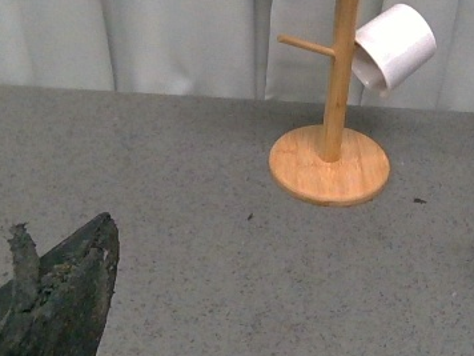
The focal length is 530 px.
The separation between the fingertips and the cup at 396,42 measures 421 mm.
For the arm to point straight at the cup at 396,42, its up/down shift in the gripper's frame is 105 mm down.
